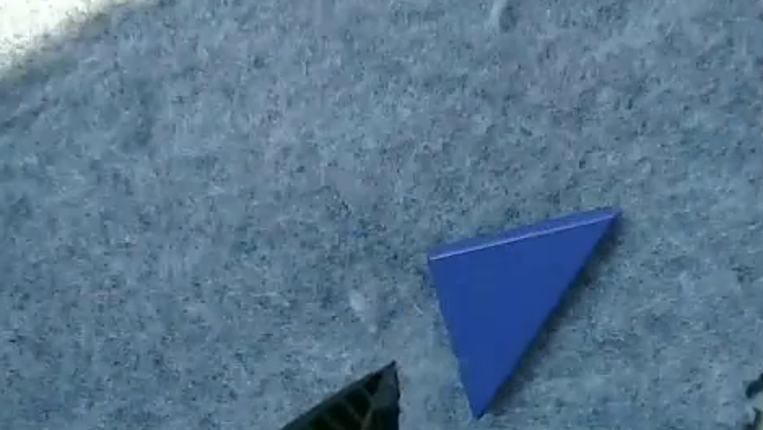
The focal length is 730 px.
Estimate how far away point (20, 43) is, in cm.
18.7
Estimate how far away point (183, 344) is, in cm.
20.4
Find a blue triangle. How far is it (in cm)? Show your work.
Pixel: (501, 284)
Edge pixels: (446, 246), (549, 315)
Size in the image = √((549 − 446)² + (315 − 246)²) = 124 px
Real size ≈ 3.0 cm
Distance = focal length × real size ÷ size in the image = 730 × 3.0 ÷ 124 = 17.7 cm
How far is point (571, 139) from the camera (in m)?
0.178
